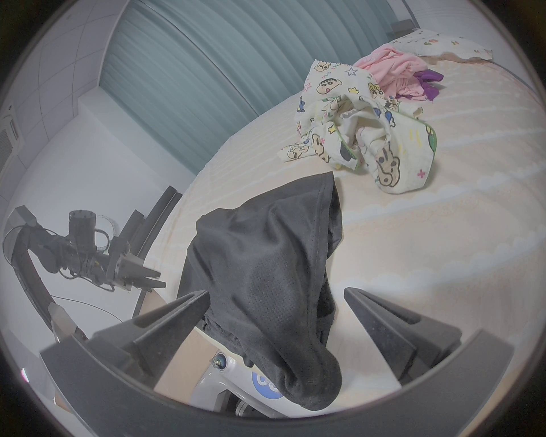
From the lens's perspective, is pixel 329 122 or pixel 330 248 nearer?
pixel 330 248

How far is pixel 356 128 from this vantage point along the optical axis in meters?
0.15

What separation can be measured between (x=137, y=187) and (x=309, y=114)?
2555 millimetres

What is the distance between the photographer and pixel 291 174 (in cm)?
27.2

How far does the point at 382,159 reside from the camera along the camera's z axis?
118 millimetres

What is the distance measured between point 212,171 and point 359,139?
800 millimetres

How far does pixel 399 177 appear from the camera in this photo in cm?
11.9

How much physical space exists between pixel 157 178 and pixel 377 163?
8.911 feet

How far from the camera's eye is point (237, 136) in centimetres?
108.9

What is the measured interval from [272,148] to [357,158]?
316mm

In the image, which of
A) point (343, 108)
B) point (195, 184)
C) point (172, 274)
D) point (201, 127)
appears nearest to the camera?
point (343, 108)

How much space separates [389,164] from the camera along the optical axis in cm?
11.8

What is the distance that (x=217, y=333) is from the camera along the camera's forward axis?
0.479ft

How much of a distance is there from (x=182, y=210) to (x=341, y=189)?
0.75 m

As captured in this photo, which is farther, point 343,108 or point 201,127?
point 201,127

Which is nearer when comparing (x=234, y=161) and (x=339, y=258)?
(x=339, y=258)

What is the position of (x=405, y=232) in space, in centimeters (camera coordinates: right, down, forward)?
(12.1, 1.2, 10.5)

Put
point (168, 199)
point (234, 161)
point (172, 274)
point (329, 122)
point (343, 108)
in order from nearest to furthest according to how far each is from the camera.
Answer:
point (343, 108)
point (329, 122)
point (172, 274)
point (234, 161)
point (168, 199)

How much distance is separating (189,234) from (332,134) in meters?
0.46

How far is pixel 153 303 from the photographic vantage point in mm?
1374

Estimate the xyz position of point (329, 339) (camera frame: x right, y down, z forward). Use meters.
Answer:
(0.047, 0.099, 0.096)

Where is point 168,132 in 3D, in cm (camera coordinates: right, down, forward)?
(-158.6, -131.6, 175.3)

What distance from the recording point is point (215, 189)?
520mm
